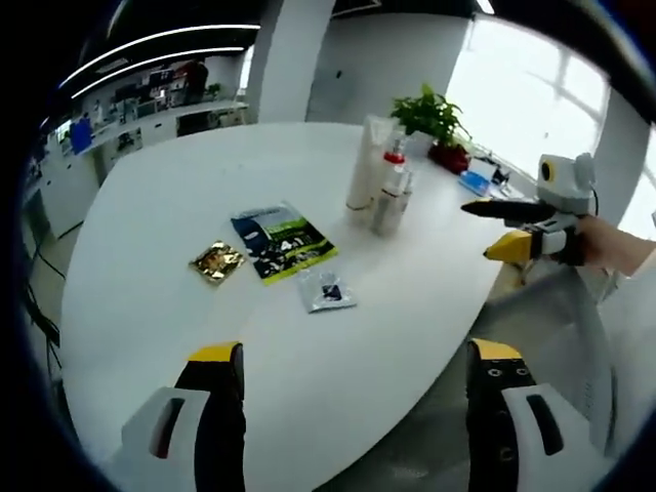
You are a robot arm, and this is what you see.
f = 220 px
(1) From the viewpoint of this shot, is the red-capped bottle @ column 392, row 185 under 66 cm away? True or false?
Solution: True
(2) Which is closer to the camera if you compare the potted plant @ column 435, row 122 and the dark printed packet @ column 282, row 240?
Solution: dark printed packet
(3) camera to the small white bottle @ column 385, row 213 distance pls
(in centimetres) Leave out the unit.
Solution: 33.8
